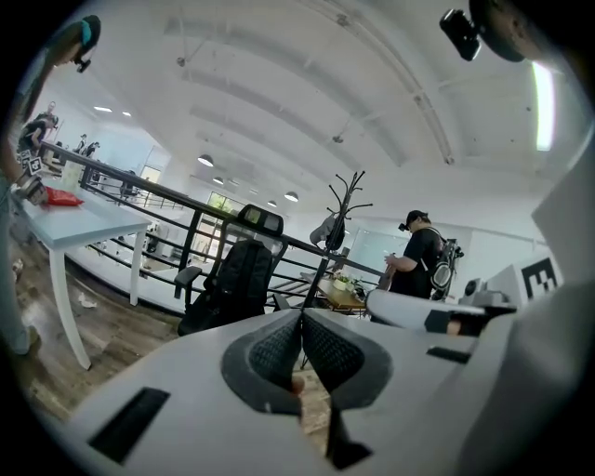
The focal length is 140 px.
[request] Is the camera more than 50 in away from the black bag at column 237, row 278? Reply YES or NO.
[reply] NO
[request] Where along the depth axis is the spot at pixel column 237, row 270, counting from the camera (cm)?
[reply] Depth: 72.0 cm.
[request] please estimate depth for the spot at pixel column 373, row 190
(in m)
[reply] 3.643 m from the camera.
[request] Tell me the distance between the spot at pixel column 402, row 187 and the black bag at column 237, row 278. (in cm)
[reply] It comes to 392.2 cm.
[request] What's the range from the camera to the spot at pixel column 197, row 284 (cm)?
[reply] That's 119.6 cm.
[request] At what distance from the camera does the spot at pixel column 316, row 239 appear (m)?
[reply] Close to 1.101 m.
